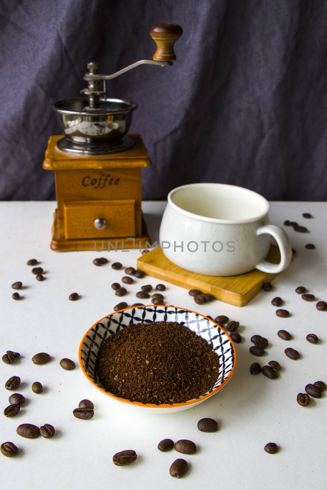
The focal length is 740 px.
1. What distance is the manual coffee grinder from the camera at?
66.5 cm
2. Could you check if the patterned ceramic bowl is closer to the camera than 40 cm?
no
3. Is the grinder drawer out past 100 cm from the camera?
no
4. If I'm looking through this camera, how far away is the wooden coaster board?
62.3 cm
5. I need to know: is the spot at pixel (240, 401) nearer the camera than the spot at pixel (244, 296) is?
yes
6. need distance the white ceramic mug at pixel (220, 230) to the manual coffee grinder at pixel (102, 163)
13.2 cm
